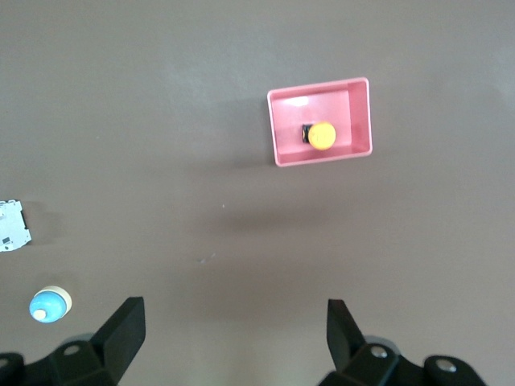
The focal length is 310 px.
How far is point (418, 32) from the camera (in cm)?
48.7
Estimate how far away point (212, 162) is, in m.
0.527
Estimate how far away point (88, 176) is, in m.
0.527
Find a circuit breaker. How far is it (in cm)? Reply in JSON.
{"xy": [14, 226], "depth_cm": 51.0}
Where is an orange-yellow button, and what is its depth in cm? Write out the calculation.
Location: (322, 135)
Endpoints: (307, 135), (335, 135)
Span in the image = 335 - 307 = 28 px
Actual span ~ 4.0 cm
Distance from the camera = focal length * actual span / span in the image = 310 * 4.0 / 28 = 44.3 cm
